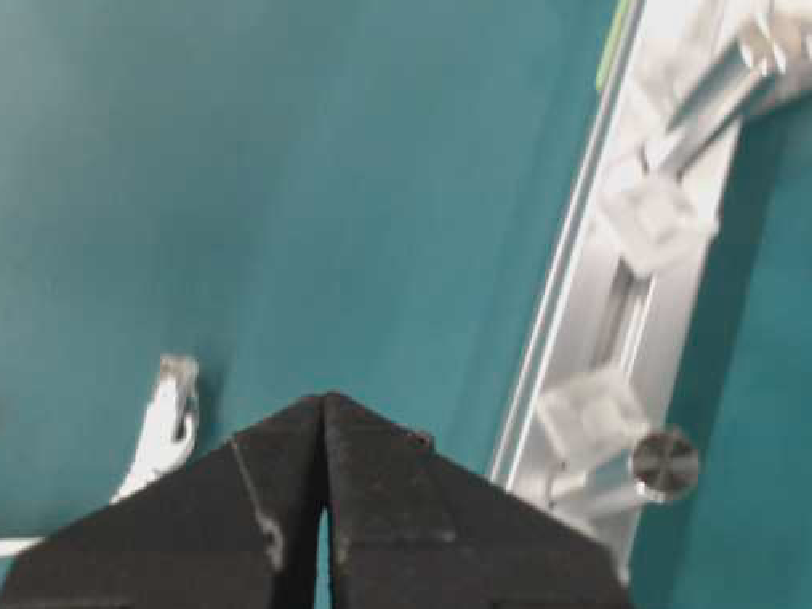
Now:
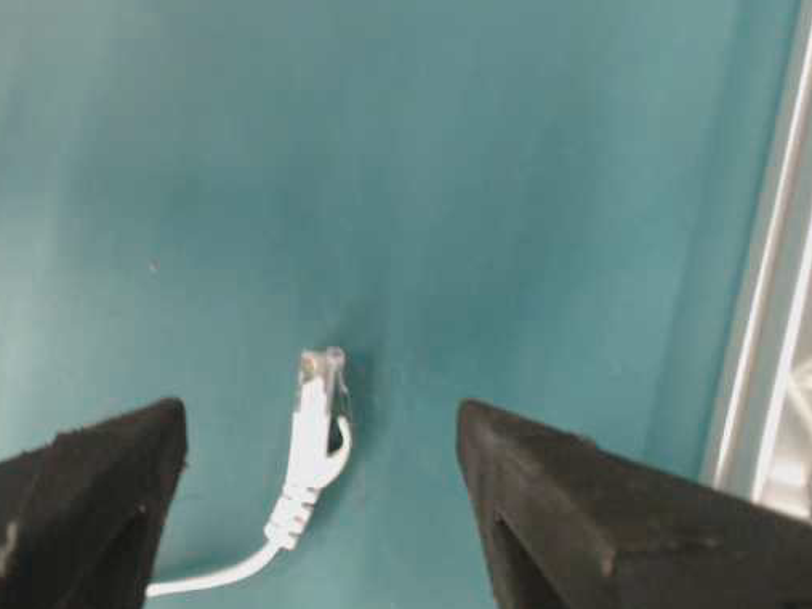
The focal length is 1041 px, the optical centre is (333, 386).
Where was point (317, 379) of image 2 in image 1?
[172, 381]
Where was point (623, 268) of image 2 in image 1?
[432, 324]
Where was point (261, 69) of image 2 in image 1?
[162, 139]
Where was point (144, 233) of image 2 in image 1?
[47, 250]
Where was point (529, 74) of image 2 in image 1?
[373, 170]
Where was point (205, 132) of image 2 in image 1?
[110, 179]
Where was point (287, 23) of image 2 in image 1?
[188, 107]
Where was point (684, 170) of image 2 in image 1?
[486, 256]
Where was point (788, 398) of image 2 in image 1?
[538, 413]
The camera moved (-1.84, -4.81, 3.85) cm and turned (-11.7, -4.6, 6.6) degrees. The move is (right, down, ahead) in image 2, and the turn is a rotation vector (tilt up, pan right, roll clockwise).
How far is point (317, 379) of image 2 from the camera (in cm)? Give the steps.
In image 1: (172, 381)
Lens distortion: small
Without the rotation = (172, 381) rotated by (11.7, 4.6, -6.6) degrees = (243, 181)
Shift in y = 181 − 379 = -198 px
Pixels from centre = 181 − 386 = -205 px
Depth = (focal length × move down − pixels from centre × move ahead) / shift = (1041 × (-4.81) − (-205) × 3.85) / (-198) = (-5007.21 − (-789.25)) / (-198) = -4217.96 / (-198) = 21.3 cm
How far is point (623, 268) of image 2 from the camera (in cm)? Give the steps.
In image 1: (432, 324)
Lens distortion: small
Without the rotation = (432, 324) rotated by (11.7, 4.6, -6.6) degrees = (501, 87)
Shift in y = 87 − 268 = -181 px
Pixels from centre = 87 − 386 = -299 px
Depth = (focal length × move down − pixels from centre × move ahead) / shift = (1041 × (-4.81) − (-299) × 3.85) / (-181) = (-5007.21 − (-1151.15)) / (-181) = -3856.06 / (-181) = 21.3 cm
